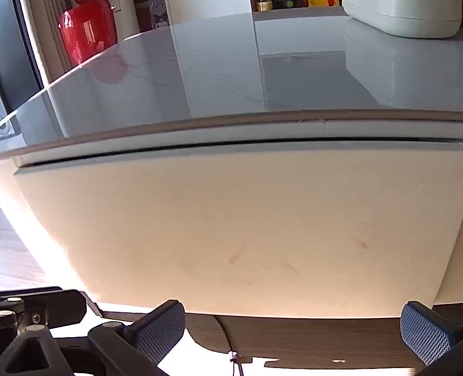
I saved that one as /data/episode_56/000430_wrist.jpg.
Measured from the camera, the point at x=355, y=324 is 48.2 centimeters away.
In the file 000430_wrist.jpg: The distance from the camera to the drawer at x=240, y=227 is 31.2 centimeters.
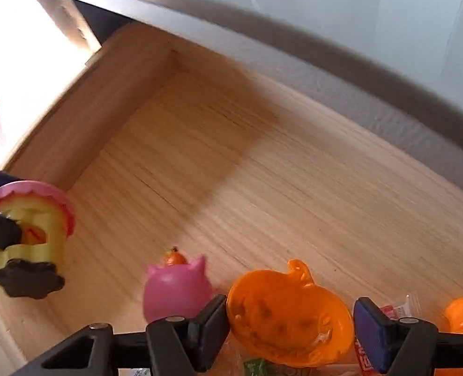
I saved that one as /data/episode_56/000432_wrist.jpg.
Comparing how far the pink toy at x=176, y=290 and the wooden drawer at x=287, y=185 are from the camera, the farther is the wooden drawer.
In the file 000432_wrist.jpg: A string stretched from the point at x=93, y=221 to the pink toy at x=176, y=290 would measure 10.7 centimeters.
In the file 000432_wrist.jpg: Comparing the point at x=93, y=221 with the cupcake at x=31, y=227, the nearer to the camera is the cupcake at x=31, y=227.
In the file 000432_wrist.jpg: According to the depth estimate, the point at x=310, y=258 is 19.2 centimeters from the camera.
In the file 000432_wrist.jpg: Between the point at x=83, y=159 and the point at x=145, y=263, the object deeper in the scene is the point at x=83, y=159.
